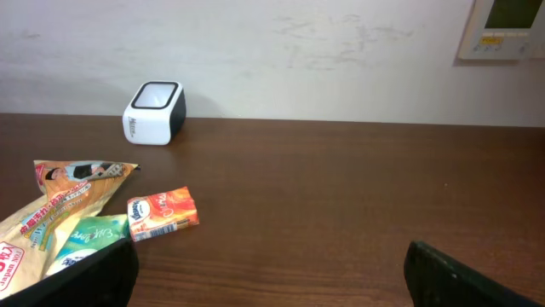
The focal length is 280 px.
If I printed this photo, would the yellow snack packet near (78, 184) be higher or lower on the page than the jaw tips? higher
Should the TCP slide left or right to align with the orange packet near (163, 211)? left
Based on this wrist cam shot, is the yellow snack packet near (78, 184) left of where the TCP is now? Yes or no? yes
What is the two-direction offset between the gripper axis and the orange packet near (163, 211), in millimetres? left by 126 / down by 126
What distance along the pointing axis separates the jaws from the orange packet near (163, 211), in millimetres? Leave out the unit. 192
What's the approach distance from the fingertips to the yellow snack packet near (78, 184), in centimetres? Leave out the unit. 20.4
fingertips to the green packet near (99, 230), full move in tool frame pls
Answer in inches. left by 7.2 / down by 4.9 / forward by 6.2
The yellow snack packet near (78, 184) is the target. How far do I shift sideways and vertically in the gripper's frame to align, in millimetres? left by 227 / down by 97
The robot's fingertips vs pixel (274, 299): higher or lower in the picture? higher
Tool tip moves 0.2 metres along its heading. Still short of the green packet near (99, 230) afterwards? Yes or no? no
